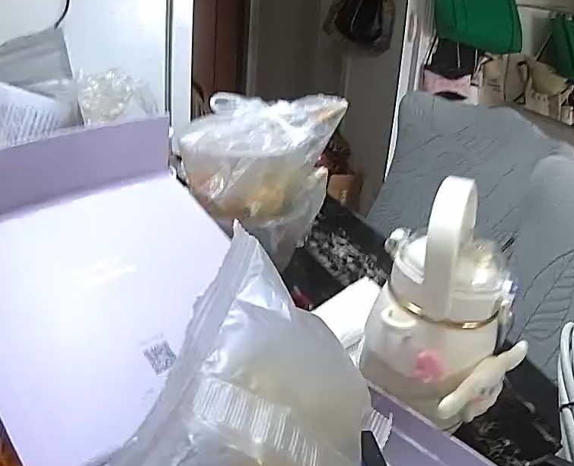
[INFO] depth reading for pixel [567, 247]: 0.497 m
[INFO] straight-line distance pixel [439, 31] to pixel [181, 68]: 1.253 m
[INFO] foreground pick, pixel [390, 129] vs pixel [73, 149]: pixel [73, 149]
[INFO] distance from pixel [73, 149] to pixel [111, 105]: 0.311 m
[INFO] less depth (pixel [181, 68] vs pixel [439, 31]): pixel [181, 68]
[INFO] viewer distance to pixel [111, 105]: 0.630 m
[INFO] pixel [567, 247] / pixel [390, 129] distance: 1.650 m
